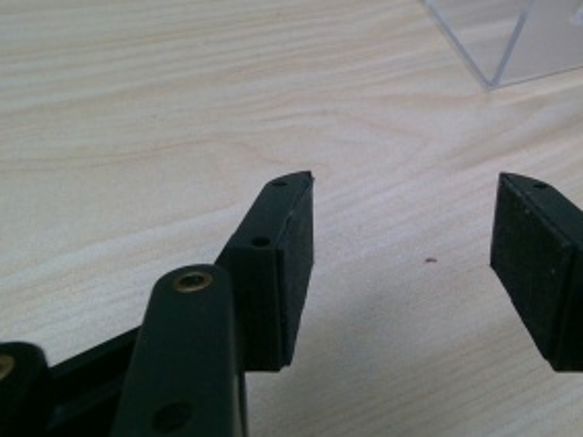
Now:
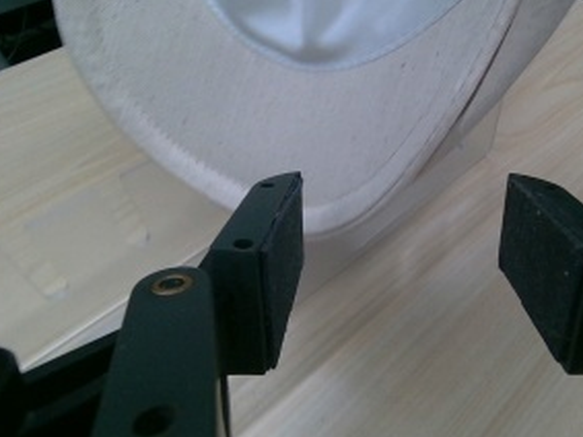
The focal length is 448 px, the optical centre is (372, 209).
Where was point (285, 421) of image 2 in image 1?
out of view
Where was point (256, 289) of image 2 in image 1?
on the gripper
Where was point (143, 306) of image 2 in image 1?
on the gripper
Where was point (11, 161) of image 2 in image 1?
out of view
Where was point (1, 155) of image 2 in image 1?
out of view
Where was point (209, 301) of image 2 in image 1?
on the gripper
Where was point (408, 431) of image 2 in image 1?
out of view
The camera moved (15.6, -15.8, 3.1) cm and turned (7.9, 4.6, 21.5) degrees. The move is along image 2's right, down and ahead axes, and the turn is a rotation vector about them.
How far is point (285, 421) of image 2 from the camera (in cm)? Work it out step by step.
Match in image 1: out of view, so can't triangulate
Depth by eye ~ 18.8 cm
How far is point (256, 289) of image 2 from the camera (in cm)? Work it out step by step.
Match in image 1: it moves with the camera, so can't triangulate
Depth by eye ~ 7.6 cm
